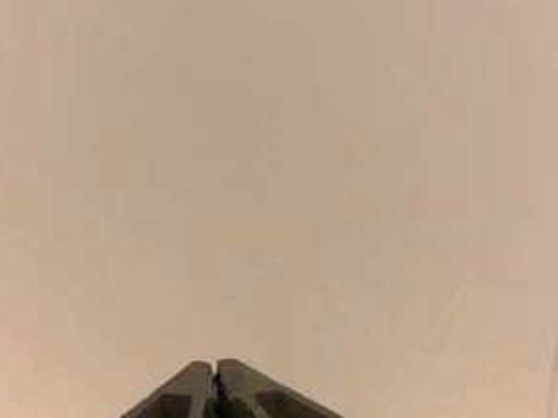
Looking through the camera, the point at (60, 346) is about 56.2 centimetres away.
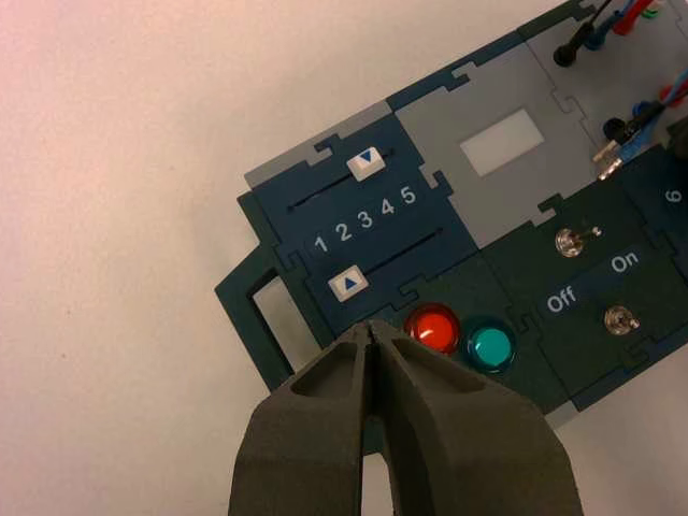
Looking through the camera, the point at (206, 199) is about 34.3 centimetres away.
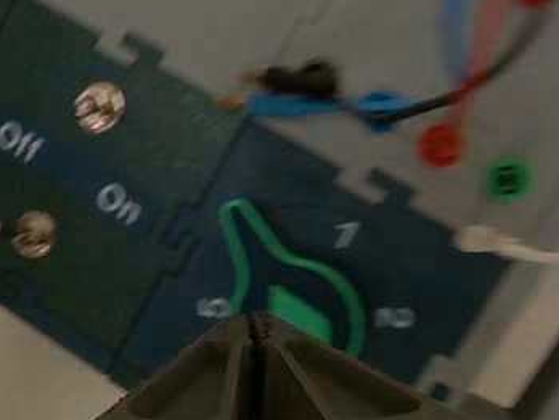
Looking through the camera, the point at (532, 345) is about 25.3 centimetres away.
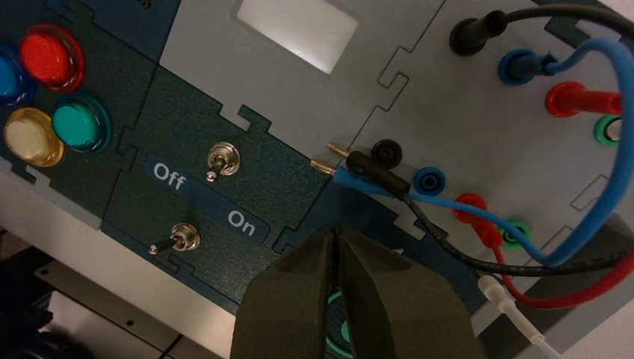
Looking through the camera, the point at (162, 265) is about 19.1 centimetres away.
